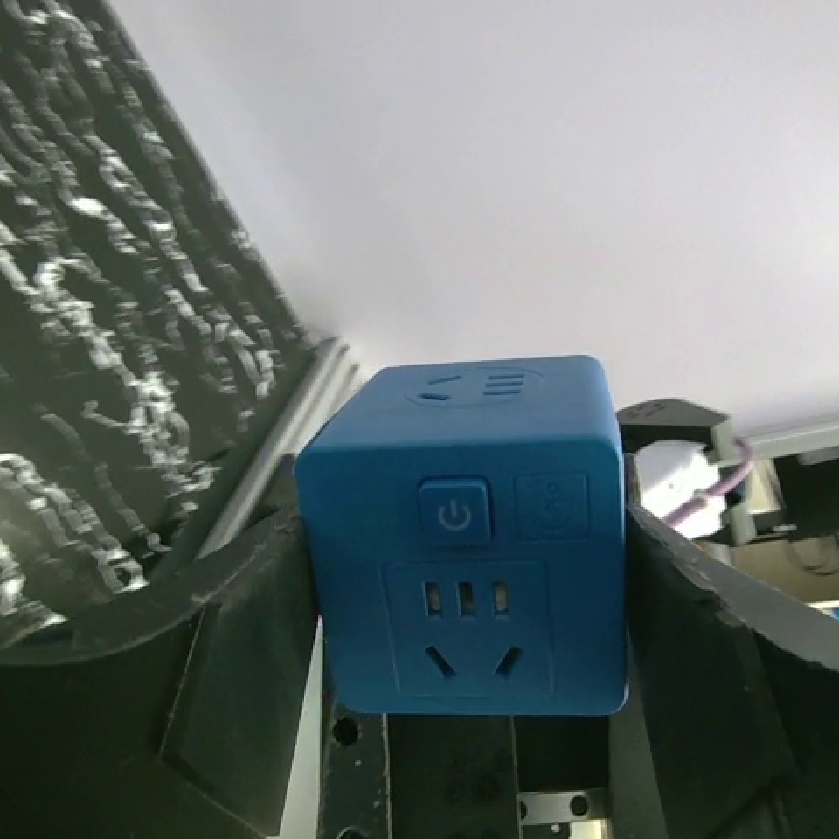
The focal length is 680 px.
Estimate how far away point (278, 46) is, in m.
0.662
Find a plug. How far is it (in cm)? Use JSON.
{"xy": [467, 526], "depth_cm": 12.5}
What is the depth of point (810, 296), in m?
0.768
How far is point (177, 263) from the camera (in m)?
0.626
